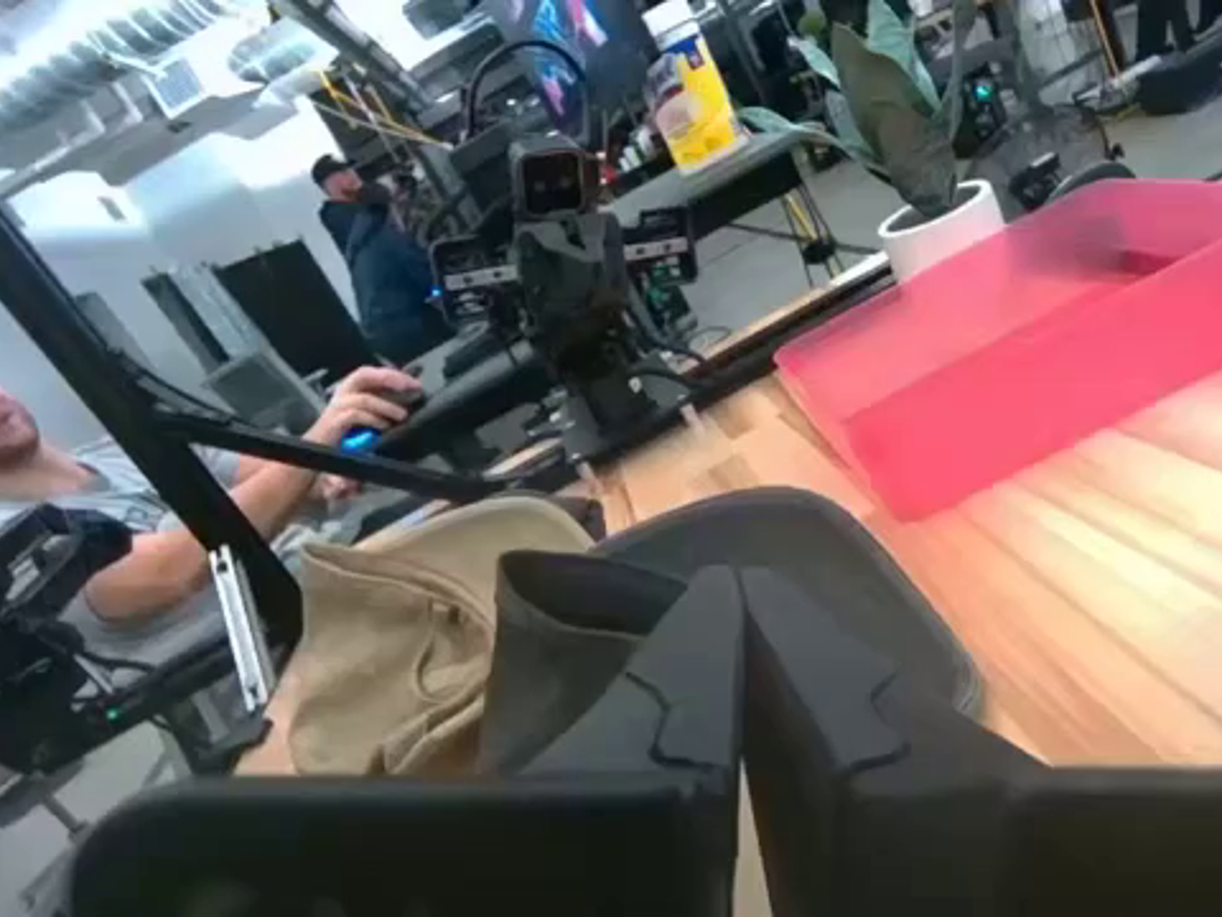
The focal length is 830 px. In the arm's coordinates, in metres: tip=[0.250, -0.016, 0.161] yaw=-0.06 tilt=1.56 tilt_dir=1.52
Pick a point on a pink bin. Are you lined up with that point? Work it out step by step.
Pink bin: pixel (1134, 289)
Going straight down, the gripper lands: below the image
Gap right in the image ≈ 0.196 m
Gap up in the image ≈ 0.320 m
Image right, in the arm's axes = (cos(yaw), sin(yaw)) = (cos(-0.06), sin(-0.06)) = (0.998, -0.060)
Image up, in the arm's axes = (-sin(yaw), cos(yaw)) = (0.060, 0.998)
Move = gap right * image right + gap up * image up = 0.196 * (0.998, -0.060) + 0.320 * (0.060, 0.998) = (0.215, 0.308) m
Goal = tip + move = (0.250, -0.016) + (0.215, 0.308) = (0.465, 0.292) m
Length of the move = sqrt(0.215^2 + 0.308^2) = 0.376 m
Lined up (within 0.02 m)? 0.376 >= 0.02, so no
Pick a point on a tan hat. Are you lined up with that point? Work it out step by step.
Tan hat: pixel (393, 658)
Going straight down, the gripper lands: below the image
Gap right in the image ≈ -0.251 m
Gap up in the image ≈ 0.312 m
Image right, in the arm's axes = (cos(yaw), sin(yaw)) = (cos(-0.06), sin(-0.06)) = (0.998, -0.060)
Image up, in the arm's axes = (-sin(yaw), cos(yaw)) = (0.060, 0.998)
Move = gap right * image right + gap up * image up = -0.251 * (0.998, -0.060) + 0.312 * (0.060, 0.998) = (-0.232, 0.326) m
Goal = tip + move = (0.250, -0.016) + (-0.232, 0.326) = (0.018, 0.310) m
Length of the move = sqrt((-0.232)^2 + 0.326^2) = 0.400 m
Lined up (within 0.02 m)? 0.400 >= 0.02, so no
